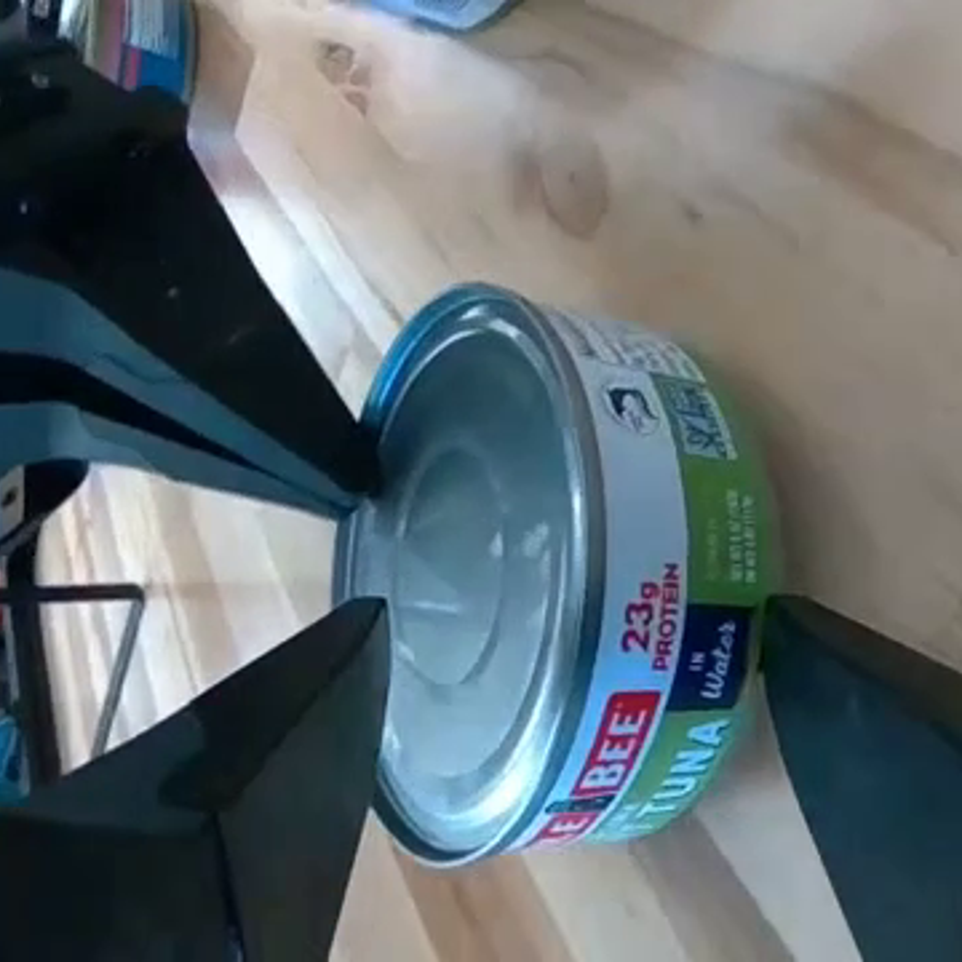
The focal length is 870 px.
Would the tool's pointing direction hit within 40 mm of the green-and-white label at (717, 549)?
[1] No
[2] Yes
2
